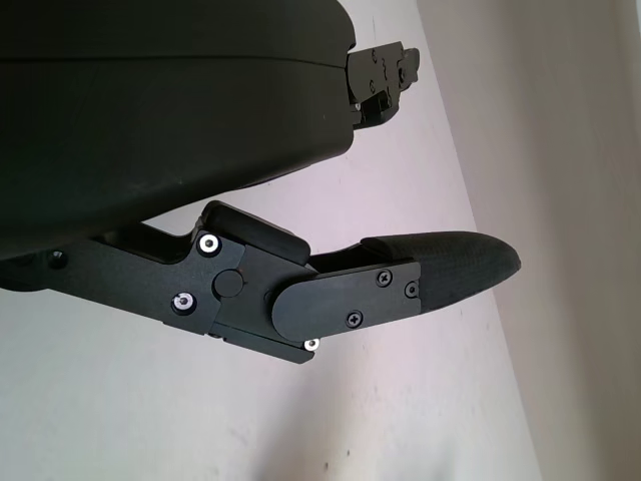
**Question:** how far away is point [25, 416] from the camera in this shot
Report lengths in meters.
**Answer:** Close to 0.122 m.

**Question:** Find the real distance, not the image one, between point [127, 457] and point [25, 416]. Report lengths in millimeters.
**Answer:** I get 39 mm.

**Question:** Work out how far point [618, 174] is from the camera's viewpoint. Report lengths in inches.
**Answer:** It's 16.9 in away.

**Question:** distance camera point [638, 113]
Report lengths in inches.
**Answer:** About 15.7 in.

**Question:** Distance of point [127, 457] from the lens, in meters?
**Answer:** Close to 0.144 m.

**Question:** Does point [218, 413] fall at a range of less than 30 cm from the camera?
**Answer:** Yep.

